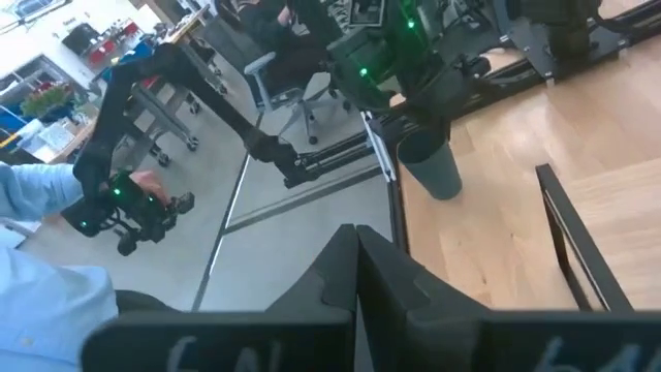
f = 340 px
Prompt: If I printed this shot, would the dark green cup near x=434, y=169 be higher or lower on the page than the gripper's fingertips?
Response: Higher

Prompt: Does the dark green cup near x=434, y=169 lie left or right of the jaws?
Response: Right

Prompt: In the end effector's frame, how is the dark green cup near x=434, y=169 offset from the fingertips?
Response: Right: 0.146 metres, down: 0.099 metres, forward: 0.387 metres

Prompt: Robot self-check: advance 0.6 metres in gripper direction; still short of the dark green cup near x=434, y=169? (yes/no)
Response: No

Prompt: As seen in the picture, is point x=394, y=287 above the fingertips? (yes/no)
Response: No

